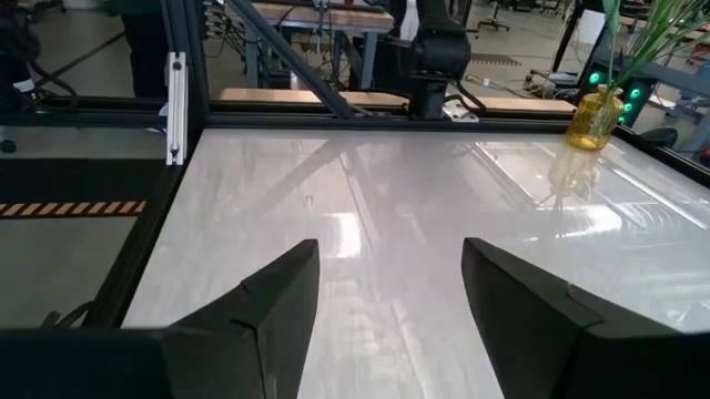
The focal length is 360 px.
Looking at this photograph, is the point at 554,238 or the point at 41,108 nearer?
the point at 554,238

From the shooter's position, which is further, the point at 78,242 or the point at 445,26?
the point at 78,242

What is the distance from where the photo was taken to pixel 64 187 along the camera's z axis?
164.6 cm

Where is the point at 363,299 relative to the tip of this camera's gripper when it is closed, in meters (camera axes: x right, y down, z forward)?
(-0.002, 0.066, 0.189)

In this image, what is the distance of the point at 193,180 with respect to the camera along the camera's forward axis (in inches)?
16.58

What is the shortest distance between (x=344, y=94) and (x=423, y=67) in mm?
197

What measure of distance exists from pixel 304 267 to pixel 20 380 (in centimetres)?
5.5

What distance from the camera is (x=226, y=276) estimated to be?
30.6cm

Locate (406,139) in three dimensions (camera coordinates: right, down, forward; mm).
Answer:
(83, -92, 566)

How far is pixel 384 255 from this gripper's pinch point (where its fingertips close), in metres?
0.24

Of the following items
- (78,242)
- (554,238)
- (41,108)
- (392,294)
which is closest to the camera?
(392,294)

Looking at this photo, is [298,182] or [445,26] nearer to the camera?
[298,182]

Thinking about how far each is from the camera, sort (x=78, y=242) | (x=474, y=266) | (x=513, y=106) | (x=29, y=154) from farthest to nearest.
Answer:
(x=29, y=154), (x=78, y=242), (x=513, y=106), (x=474, y=266)

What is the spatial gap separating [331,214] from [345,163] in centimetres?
11.6

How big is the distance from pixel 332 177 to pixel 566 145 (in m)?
0.42

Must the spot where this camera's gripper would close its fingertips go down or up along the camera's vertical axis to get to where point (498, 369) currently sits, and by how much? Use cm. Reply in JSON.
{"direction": "down", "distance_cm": 2.2}

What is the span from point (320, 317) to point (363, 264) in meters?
0.07

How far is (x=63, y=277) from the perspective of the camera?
1226mm

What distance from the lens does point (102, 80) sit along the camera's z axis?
106.95 inches

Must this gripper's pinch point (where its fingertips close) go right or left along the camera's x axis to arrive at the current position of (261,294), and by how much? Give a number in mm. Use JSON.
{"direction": "left", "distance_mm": 29}

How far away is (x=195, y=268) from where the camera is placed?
0.31m

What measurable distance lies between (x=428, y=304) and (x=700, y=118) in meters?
3.65

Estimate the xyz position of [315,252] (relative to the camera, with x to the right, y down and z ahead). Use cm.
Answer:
(-1.0, 1.5, 9.9)

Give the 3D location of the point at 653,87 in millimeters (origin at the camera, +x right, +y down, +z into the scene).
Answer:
(2398, -883, 2846)

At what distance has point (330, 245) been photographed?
0.35 metres

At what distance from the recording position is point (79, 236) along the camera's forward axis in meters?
1.40

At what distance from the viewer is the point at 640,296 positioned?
32.9cm
